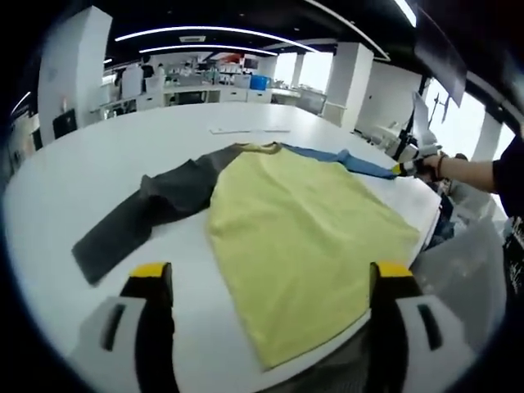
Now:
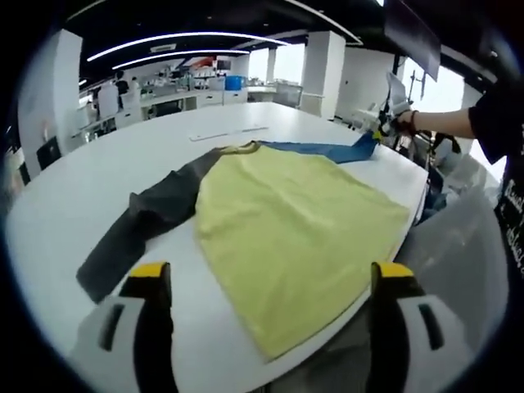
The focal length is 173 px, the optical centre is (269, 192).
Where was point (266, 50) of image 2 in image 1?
[294, 54]
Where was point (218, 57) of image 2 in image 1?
[245, 55]
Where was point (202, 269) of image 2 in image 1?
[209, 266]
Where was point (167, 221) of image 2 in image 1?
[178, 210]
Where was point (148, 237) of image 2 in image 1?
[156, 223]
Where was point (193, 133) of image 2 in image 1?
[215, 126]
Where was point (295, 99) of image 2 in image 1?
[317, 107]
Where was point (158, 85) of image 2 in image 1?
[183, 74]
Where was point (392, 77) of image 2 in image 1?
[417, 98]
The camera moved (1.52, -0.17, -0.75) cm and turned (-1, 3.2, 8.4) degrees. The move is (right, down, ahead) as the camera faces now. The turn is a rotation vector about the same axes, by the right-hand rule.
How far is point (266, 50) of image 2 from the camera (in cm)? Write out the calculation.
Same point in image 1: (294, 54)
Lens distortion: too large to triangulate
Depth by eye ≈ 507.4 cm
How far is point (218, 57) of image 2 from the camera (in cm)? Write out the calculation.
Same point in image 1: (245, 55)
Lens distortion: too large to triangulate
Depth by eye ≈ 513.1 cm
